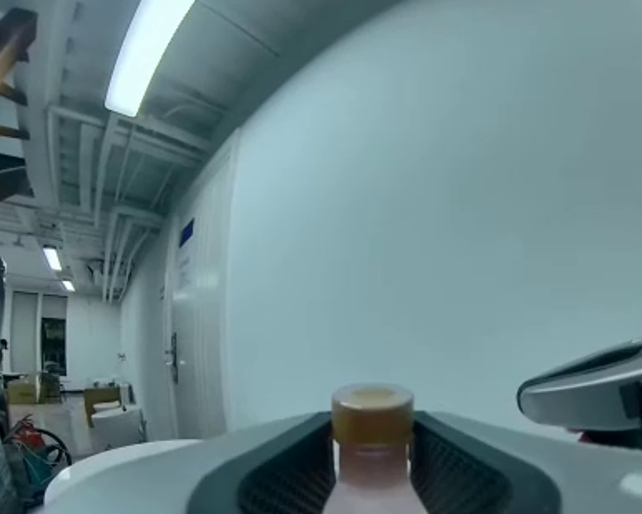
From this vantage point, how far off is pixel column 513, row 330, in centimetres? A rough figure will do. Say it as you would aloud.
Thirty centimetres.
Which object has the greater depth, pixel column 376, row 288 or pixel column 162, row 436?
Pixel column 162, row 436.
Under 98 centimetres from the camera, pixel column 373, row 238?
Yes.
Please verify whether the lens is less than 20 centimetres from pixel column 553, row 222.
No.
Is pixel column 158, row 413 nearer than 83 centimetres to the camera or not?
No.
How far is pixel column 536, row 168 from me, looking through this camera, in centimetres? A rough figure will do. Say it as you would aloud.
Thirty-two centimetres.
